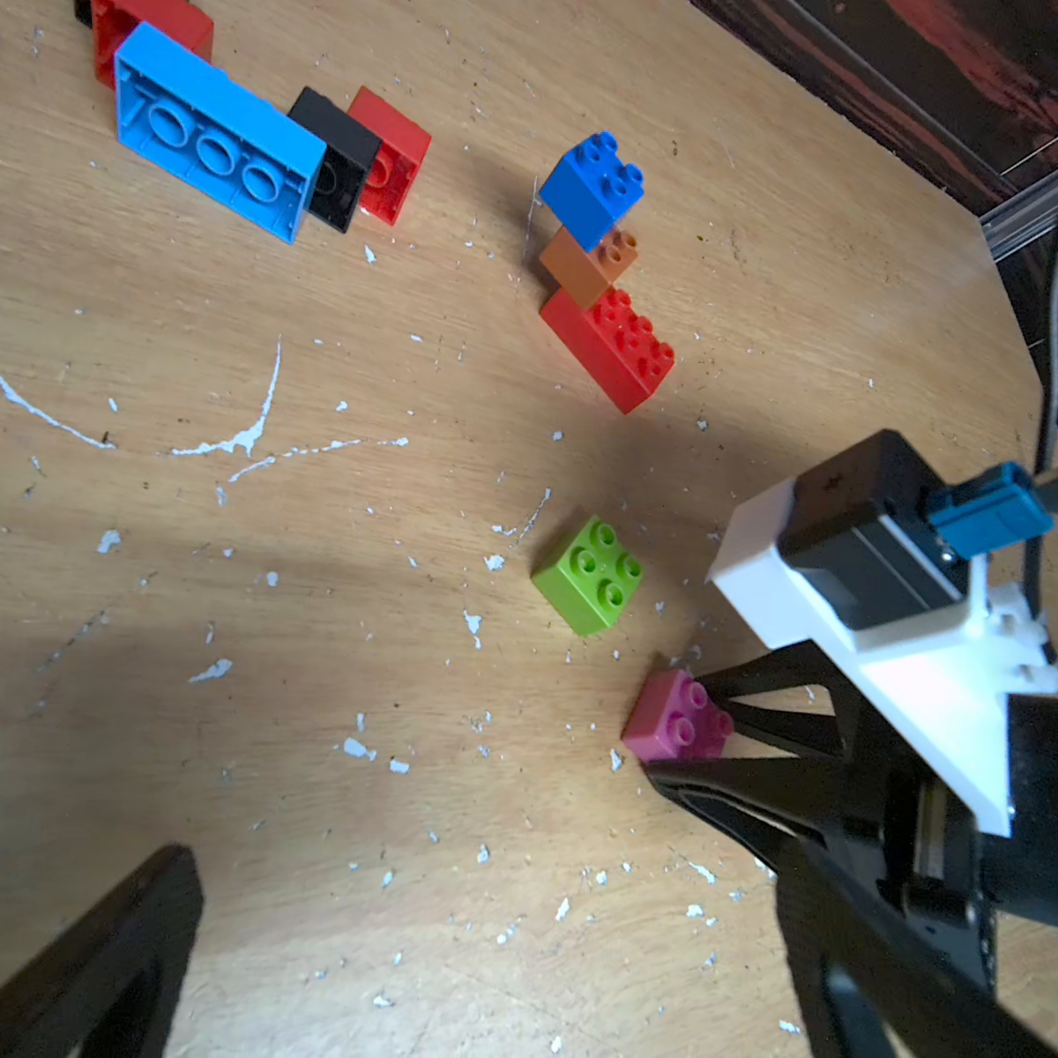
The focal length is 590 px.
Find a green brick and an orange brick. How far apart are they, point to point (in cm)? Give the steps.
Green brick: pixel (592, 578), depth ≈ 23.0 cm
Orange brick: pixel (586, 273), depth ≈ 26.3 cm
Difference across the image ≈ 12.4 cm
Depth difference = 26.3 − 23.0 = 3.3 cm
Distance = √(difference across the image² + depth difference²) = √(12.4² + 3.3²) = 12.8 cm
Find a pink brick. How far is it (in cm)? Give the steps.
Position in the image: (680, 729)
Edge pixels: (664, 759), (699, 685)
Apparent size = √((699 − 664)² + (759 − 685)²) = 82 px
Real size ≈ 3.1 cm
Distance = focal length × real size / apparent size = 590 × 3.1 / 82 = 22.3 cm
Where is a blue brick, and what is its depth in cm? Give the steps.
Position in the image: (192, 119)
Edge pixels: (184, 179), (242, 88)
Apparent size = √((242 − 184)² + (179 − 88)²) = 108 px
Real size ≈ 3.7 cm
Distance = focal length × real size / apparent size = 590 × 3.7 / 108 = 20.2 cm
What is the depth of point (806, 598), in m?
0.134
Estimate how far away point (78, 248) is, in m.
0.192
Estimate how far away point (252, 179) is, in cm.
21.5
